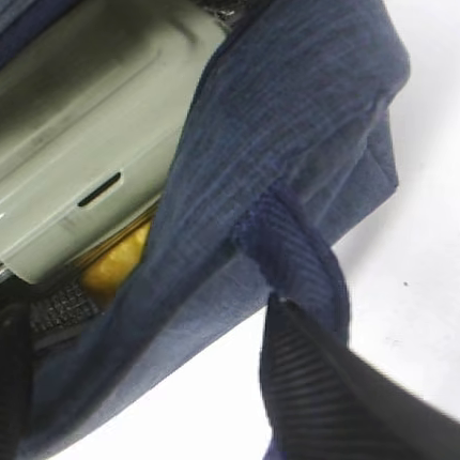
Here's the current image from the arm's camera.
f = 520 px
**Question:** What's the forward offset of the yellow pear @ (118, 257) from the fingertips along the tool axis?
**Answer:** approximately 9.1cm

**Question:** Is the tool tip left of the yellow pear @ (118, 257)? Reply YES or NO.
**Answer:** NO

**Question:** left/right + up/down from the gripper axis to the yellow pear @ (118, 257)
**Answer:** left 1.0cm, down 2.7cm

